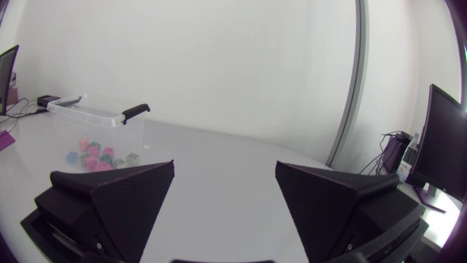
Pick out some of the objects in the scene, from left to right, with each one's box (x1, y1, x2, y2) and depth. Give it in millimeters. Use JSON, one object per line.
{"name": "pink cube", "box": [85, 156, 97, 170], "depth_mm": 297}
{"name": "pink cube", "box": [88, 146, 99, 157], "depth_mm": 279}
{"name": "pink cube", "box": [102, 148, 115, 159], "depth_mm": 292}

